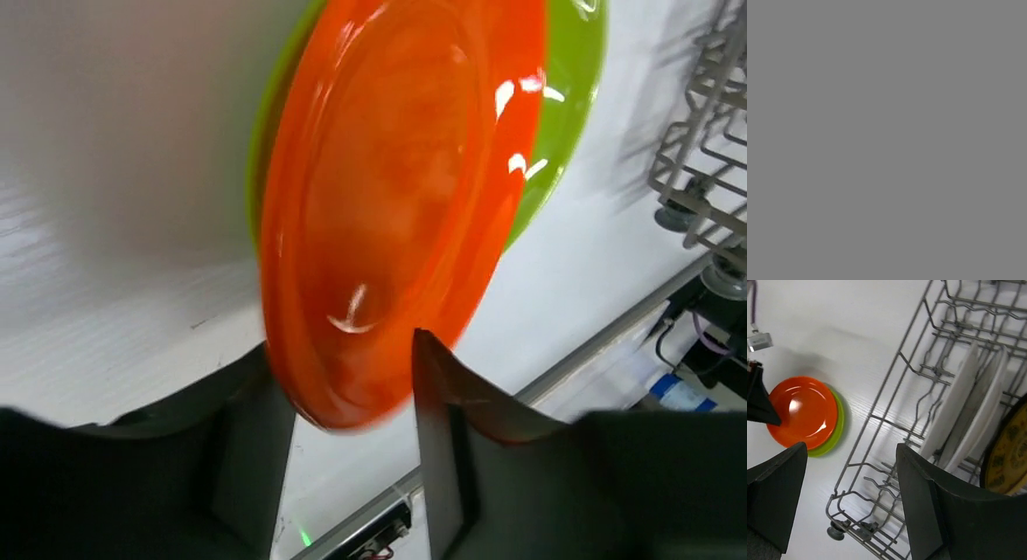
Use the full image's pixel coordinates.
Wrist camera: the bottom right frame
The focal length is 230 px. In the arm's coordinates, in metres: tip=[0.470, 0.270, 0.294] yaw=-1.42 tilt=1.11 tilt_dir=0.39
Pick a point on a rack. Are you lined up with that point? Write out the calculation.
Rack: pixel (901, 397)
Going straight down, the gripper lands at: (926, 456)
Offset right in the picture ≈ -0.037 m
Offset up in the picture ≈ 0.107 m
Picture right, in the arm's axes = (cos(yaw), sin(yaw)) = (cos(-1.42), sin(-1.42)) = (0.150, -0.989)
Picture up, in the arm's axes = (-sin(yaw), cos(yaw)) = (0.989, 0.150)
Move = offset right × picture right + offset up × picture up = -0.037 × (0.150, -0.989) + 0.107 × (0.989, 0.150) = (0.100, 0.053) m
Target = tip + move = (0.470, 0.270) + (0.100, 0.053) = (0.570, 0.323) m
Distance to move = √(0.100² + 0.053²) = 0.113 m
Lined up (within 0.02 m)? 0.113 ≥ 0.02, so no
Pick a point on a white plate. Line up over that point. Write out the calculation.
White plate: pixel (956, 397)
Going straight down, the gripper lands at: (926, 456)
Offset right in the picture ≈ 0.062 m
Offset up in the picture ≈ 0.055 m
Picture right, in the arm's axes = (cos(yaw), sin(yaw)) = (cos(-1.42), sin(-1.42)) = (0.150, -0.989)
Picture up, in the arm's axes = (-sin(yaw), cos(yaw)) = (0.989, 0.150)
Move = offset right × picture right + offset up × picture up = 0.062 × (0.150, -0.989) + 0.055 × (0.989, 0.150) = (0.064, -0.053) m
Target = tip + move = (0.470, 0.270) + (0.064, -0.053) = (0.534, 0.217) m
Distance to move = √(0.064² + (-0.053)²) = 0.083 m
Already lined up (within 0.02 m)? 0.083 ≥ 0.02, so no
